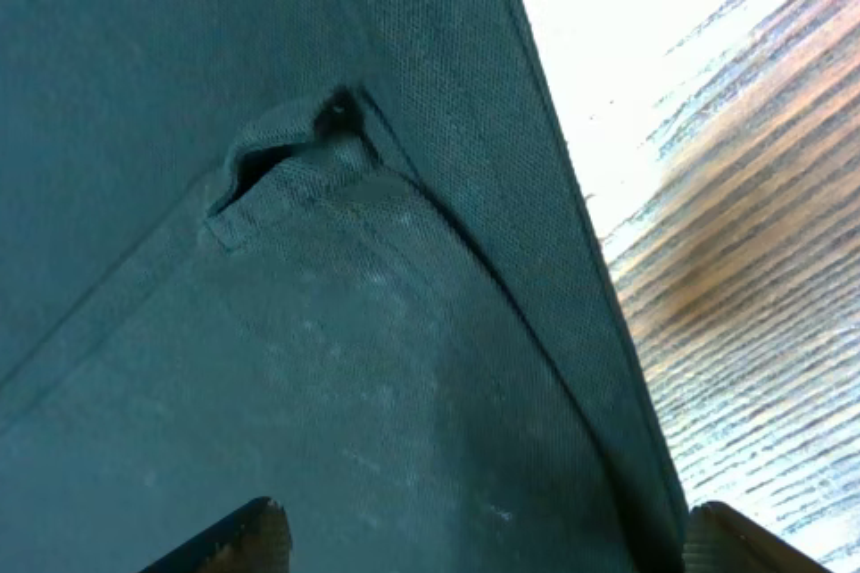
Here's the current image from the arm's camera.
Shift needed to aim at the black fabric at (x=318, y=331), excluding any forward motion? Tell me briefly.
Answer:
The move is 4.6 cm to the left and 0.3 cm up.
The black fabric at (x=318, y=331) — how far ahead of the fingertips along the approach axis? Tell me briefly.
Answer:
6.9 cm ahead.
